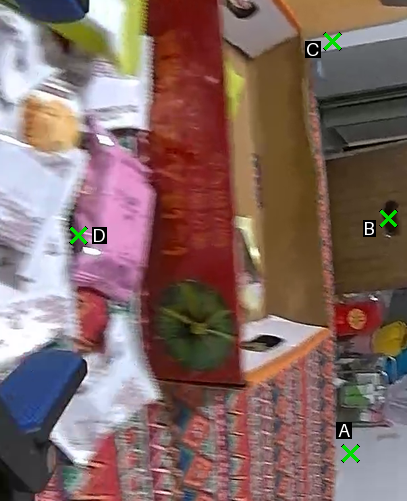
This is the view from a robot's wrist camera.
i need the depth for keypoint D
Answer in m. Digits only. 0.26
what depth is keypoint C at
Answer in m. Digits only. 2.76
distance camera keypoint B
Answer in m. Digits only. 1.29
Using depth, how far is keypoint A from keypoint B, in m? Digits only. 0.98
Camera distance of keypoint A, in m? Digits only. 1.75
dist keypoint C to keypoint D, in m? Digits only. 2.92
